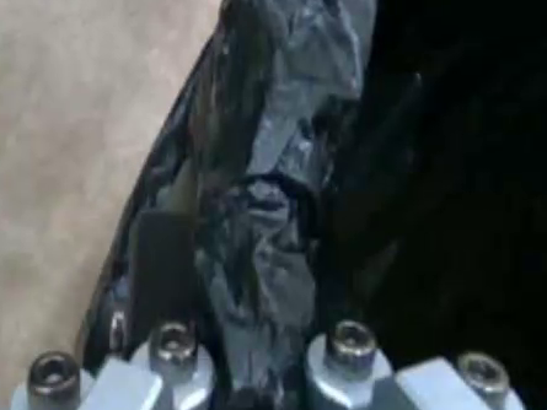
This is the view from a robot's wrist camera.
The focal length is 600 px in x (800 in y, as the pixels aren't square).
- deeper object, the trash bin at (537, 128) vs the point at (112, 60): The point at (112, 60).
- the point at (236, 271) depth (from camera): 10.5 cm.
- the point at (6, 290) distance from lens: 31.1 cm.
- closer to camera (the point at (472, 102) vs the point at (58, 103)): The point at (472, 102).
